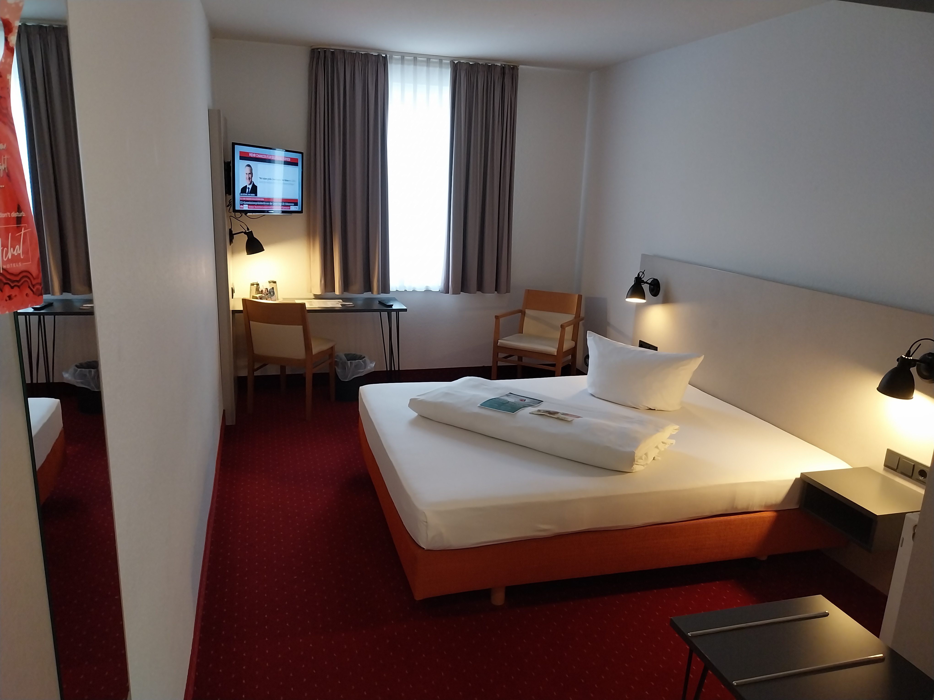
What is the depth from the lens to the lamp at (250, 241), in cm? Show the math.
Edges: (230, 229), (263, 251)
Physical size across the view ≈ 27.2 cm
Apparent size = √((263 - 230)² + (251 - 229)²) = 40 px
Focal length ≈ 700 px
Depth = focal length × physical size / apparent size = 700 × 27.2 / 40 = 476.0 cm
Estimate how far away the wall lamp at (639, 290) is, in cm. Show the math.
Edges: (627, 291), (660, 290)
Physical size across the view ≈ 21.8 cm
Apparent size = √((660 - 627)² + (291 - 290)²) = 33 px
Depth = focal length × physical size / apparent size = 700 × 21.8 / 33 = 462.4 cm
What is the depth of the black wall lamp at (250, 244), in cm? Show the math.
Edges: (229, 229), (262, 251)
Physical size across the view ≈ 27.1 cm
Apparent size = √((262 - 229)² + (251 - 229)²) = 40 px
Depth = focal length × physical size / apparent size = 700 × 27.1 / 40 = 474.2 cm
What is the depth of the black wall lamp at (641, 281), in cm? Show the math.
Edges: (644, 271), (627, 301)
Physical size across the view ≈ 22.8 cm
Apparent size = √((644 - 627)² + (301 - 271)²) = 34 px
Depth = focal length × physical size / apparent size = 700 × 22.8 / 34 = 469.4 cm
